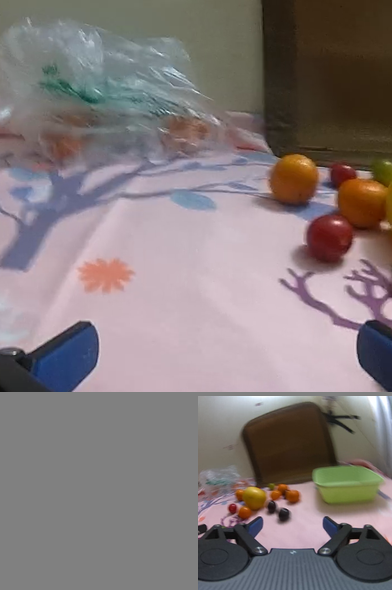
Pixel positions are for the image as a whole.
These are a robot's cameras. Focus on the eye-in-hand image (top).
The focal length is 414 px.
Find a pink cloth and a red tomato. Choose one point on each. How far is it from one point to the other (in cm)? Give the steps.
Pink cloth: pixel (167, 248), depth ≈ 25.3 cm
Red tomato: pixel (329, 237), depth ≈ 24.0 cm
Gap in the image plane ≈ 9.8 cm
Depth gap = 25.3 − 24.0 = 1.3 cm
Total distance = √(gap in the image plane² + depth gap²) = √(9.8² + 1.3²) = 9.9 cm
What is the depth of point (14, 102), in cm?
35.3
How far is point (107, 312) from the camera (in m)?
0.198
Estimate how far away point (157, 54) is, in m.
0.425
